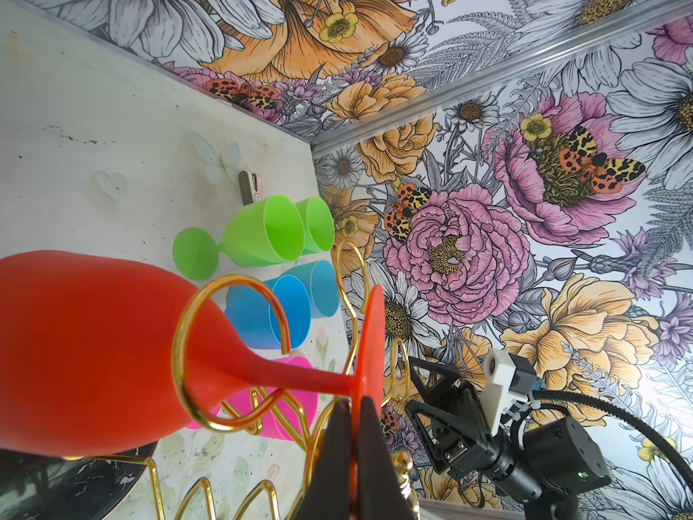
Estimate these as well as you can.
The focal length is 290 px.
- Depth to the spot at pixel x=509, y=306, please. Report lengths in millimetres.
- About 720 millimetres from the camera.
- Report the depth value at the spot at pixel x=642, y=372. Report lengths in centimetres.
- 62.5 centimetres.
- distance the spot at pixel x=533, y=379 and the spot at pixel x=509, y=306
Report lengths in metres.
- roughly 0.435 metres
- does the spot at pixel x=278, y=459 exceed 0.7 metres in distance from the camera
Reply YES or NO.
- NO.
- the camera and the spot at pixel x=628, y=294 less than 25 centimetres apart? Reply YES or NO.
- NO.
